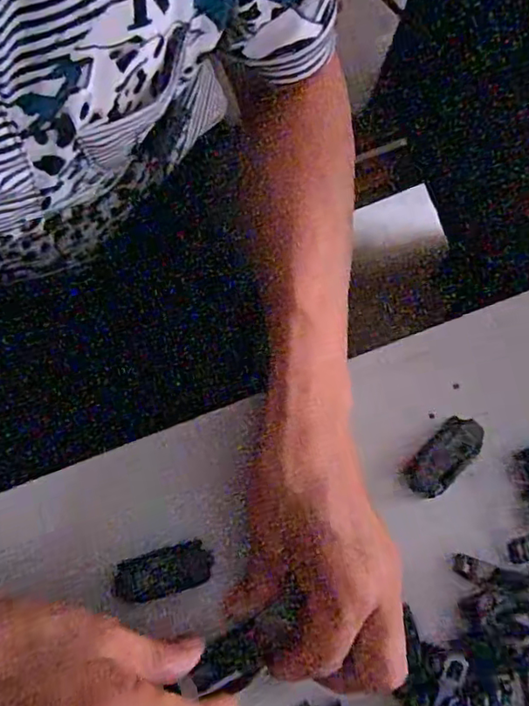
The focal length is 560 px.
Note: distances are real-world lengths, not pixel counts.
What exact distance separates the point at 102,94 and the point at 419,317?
1.612ft

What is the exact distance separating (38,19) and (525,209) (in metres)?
0.490

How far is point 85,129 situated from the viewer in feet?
0.803

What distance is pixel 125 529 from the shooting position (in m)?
0.305

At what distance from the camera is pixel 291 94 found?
302 millimetres

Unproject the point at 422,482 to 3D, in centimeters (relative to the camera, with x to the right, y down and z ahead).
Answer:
(8.6, 7.1, 31.5)

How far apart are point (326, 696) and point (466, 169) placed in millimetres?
509

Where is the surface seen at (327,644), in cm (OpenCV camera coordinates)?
(2.7, 12.6, 24.9)

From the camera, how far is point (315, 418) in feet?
0.905

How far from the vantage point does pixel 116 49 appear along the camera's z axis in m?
0.224

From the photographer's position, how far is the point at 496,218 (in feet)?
1.901

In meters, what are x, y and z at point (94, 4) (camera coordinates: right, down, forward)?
(-0.065, -0.132, 0.204)

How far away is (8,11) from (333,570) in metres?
0.254

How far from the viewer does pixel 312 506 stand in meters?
0.257

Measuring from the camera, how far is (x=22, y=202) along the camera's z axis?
10.59 inches

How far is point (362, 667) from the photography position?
0.257 metres
